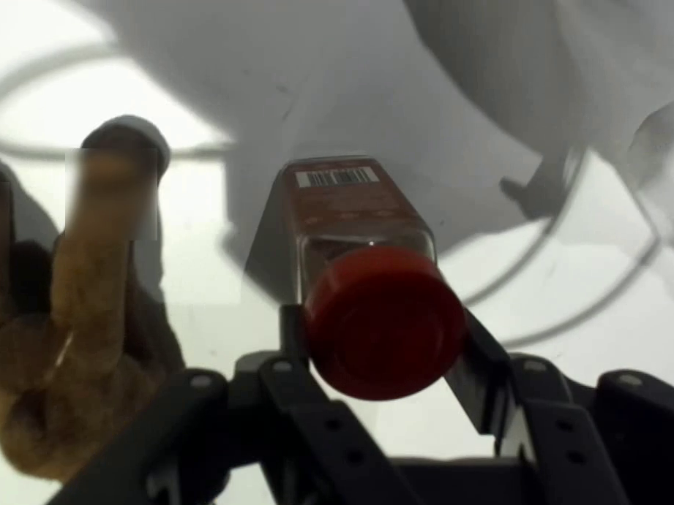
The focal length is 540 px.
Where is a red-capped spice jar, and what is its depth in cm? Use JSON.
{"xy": [384, 311], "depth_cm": 14.1}
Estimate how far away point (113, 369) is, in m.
0.19
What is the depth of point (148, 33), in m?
0.21
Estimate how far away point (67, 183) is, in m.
0.23
